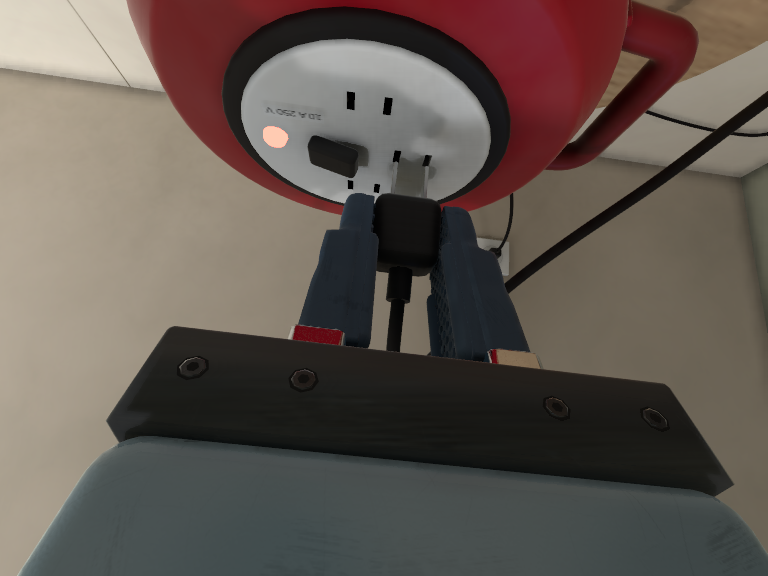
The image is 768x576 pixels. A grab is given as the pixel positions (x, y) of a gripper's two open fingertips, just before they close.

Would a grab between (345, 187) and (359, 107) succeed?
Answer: Yes

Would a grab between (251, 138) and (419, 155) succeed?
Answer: No

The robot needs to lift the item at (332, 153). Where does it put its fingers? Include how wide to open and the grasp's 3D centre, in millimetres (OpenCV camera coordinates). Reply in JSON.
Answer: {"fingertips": [[307, 164], [369, 136]], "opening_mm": 35, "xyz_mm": [-19, -55, 151]}

